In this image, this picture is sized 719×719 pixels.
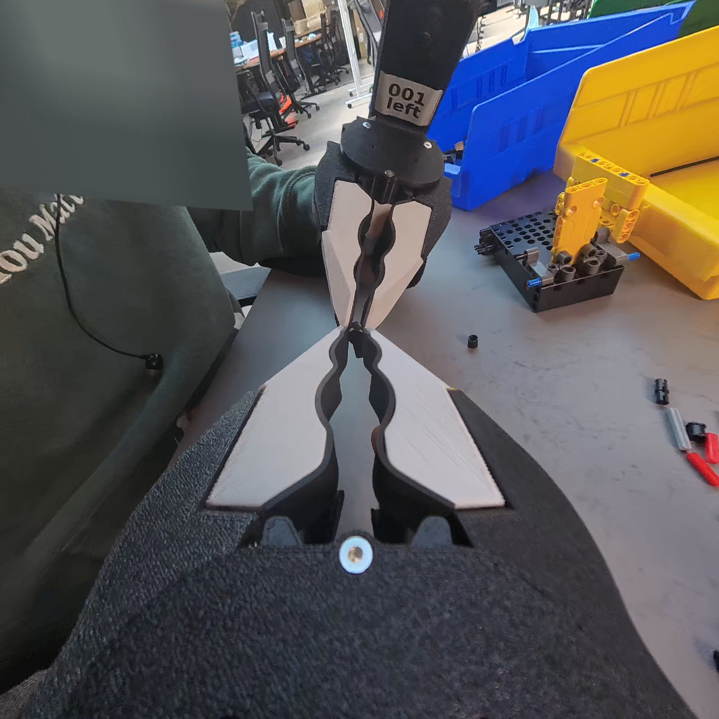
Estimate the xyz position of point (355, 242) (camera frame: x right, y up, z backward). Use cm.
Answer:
(-0.3, 6.9, -17.8)

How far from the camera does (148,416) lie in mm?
227

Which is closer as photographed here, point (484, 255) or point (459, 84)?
point (484, 255)

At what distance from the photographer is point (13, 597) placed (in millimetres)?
181

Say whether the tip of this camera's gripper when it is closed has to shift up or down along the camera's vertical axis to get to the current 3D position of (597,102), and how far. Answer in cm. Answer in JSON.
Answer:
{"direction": "up", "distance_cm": 21.9}

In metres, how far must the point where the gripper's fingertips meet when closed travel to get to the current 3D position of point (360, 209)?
0.085

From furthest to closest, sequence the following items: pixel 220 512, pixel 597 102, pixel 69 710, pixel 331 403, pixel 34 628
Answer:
pixel 597 102, pixel 34 628, pixel 331 403, pixel 220 512, pixel 69 710

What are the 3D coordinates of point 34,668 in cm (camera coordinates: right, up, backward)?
(-20.6, -19.5, -19.1)

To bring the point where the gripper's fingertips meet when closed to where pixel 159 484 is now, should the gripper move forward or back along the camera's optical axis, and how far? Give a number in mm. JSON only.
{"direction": "back", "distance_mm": 86}

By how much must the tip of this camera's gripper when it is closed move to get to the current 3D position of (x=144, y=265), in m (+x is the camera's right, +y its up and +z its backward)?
(-0.167, 0.059, -0.082)

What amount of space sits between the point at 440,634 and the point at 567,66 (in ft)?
1.461

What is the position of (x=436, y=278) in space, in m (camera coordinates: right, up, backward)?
(0.077, 0.080, -0.299)

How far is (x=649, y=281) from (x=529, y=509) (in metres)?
0.264

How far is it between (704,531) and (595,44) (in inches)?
22.28

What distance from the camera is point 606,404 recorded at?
0.589ft

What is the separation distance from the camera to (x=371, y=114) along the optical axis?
0.211m

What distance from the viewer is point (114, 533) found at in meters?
0.215

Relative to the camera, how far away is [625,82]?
10.43 inches

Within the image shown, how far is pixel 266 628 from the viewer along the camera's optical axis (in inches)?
1.70

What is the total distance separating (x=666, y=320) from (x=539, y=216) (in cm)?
13.5

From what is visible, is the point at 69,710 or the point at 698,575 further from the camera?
the point at 698,575

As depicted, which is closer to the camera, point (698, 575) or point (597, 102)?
point (698, 575)

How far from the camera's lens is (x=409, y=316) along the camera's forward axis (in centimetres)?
27.3

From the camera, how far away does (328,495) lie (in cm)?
7.4

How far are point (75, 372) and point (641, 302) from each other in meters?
0.392

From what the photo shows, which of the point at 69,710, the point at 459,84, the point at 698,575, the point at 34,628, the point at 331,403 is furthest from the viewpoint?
the point at 459,84

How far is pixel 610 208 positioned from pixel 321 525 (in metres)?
0.288
